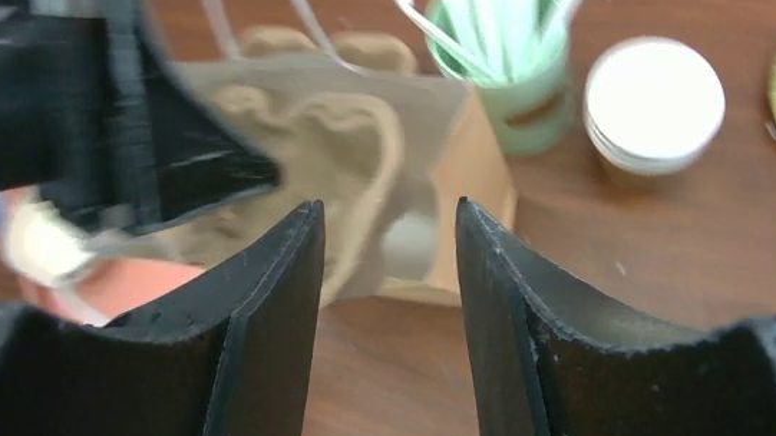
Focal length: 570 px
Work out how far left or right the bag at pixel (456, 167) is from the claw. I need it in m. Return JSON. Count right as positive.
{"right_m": 0.033}
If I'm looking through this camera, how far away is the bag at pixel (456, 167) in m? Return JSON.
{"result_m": 0.282}
